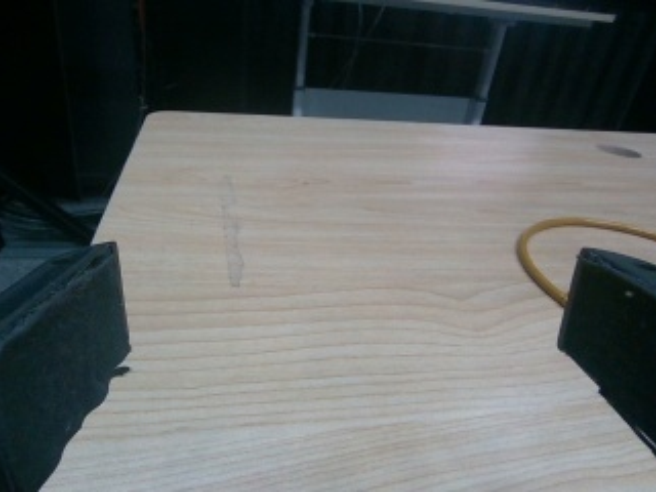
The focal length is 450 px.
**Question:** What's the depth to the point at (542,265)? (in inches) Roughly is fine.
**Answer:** Roughly 11 in

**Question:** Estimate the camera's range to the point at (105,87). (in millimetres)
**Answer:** Roughly 1251 mm

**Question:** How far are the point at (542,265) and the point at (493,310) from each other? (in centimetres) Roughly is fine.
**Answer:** Roughly 7 cm

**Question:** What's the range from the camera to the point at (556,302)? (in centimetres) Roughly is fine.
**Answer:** Roughly 26 cm

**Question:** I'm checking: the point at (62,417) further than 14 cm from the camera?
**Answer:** No

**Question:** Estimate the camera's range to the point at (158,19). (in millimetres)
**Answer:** Roughly 1772 mm

